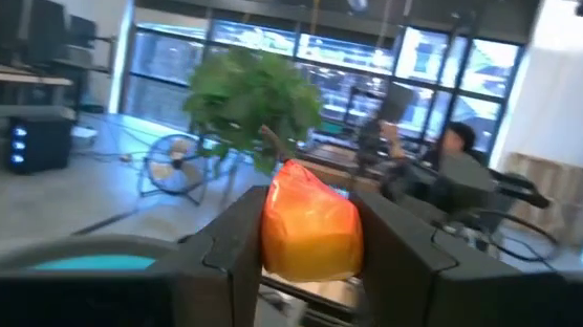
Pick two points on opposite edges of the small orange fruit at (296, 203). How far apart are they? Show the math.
Actual size: about 2.3 cm
Edges: (264, 203), (352, 203)
Apparent size = 352 - 264 = 88 px
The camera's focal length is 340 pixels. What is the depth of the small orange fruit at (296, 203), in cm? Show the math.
Distance from the camera = focal length * actual size / apparent size = 340 * 2.3 / 88 = 8.9 cm
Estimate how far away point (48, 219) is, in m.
2.304
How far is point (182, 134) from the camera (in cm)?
318.7
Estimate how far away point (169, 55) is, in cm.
500.5
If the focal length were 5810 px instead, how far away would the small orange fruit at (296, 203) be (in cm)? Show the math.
Distance from the camera = focal length * actual size / apparent size = 5810 * 2.3 / 88 = 151.9 cm
